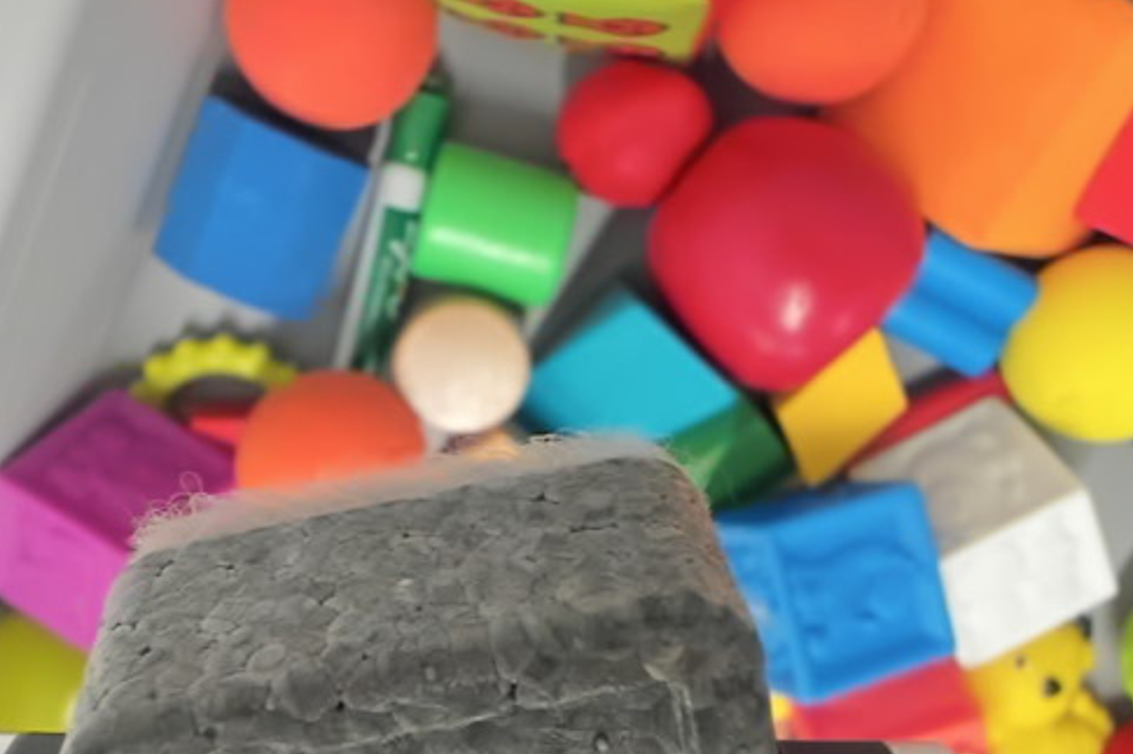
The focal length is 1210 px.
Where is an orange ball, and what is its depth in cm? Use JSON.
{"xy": [330, 12], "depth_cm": 32.5}
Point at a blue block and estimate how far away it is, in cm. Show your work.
Pixel: (262, 204)
Endpoints: (228, 296), (288, 133)
Size in pixels = sqrt((288 - 228)^2 + (296 - 133)^2) = 174 px
Actual size: about 4.9 cm
Distance from the camera = focal length * actual size / size in pixels = 1210 * 4.9 / 174 = 34.1 cm
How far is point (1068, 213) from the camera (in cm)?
37.5
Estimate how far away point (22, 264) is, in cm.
30.2
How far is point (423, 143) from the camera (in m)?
0.37
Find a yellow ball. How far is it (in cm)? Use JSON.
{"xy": [1108, 360], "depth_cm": 36.8}
